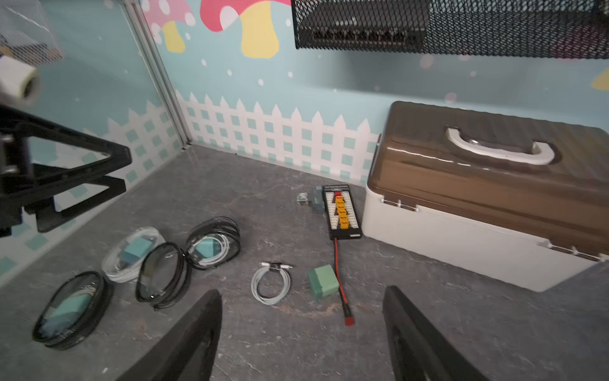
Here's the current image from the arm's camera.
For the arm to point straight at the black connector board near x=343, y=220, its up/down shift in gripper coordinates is 0.182 meters down.
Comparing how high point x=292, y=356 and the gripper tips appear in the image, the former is lower.
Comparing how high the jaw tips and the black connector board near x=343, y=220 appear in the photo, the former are lower.
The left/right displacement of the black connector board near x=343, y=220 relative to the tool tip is 0.092 meters to the right.
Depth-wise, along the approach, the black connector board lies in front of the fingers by 0.319 meters.
